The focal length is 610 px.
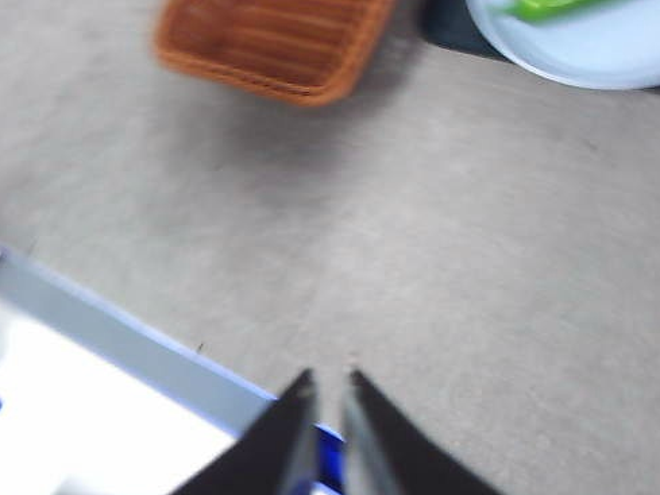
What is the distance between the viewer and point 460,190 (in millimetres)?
444

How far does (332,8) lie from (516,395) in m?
0.342

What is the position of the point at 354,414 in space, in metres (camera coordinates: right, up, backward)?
(0.004, -0.030, -0.107)

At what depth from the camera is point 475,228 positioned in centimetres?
43.1

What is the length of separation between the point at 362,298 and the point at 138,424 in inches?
8.33

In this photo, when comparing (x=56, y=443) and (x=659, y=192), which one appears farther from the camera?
(x=56, y=443)

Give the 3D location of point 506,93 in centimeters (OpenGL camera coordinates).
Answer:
(13.0, 11.3, -45.1)

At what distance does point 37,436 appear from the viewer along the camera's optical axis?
52.2cm

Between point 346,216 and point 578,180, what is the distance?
16.8 cm

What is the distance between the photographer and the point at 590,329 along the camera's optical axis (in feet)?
1.267

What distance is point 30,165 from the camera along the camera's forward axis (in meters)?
0.621

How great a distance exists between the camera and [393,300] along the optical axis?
17.36 inches

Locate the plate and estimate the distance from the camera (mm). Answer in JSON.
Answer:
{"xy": [624, 46], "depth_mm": 424}

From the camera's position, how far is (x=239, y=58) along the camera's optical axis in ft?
1.780

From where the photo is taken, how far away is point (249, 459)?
8.9 centimetres

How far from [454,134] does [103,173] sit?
331mm

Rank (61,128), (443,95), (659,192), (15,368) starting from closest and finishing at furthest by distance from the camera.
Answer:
(659,192) → (443,95) → (15,368) → (61,128)

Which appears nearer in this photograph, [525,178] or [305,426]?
[305,426]
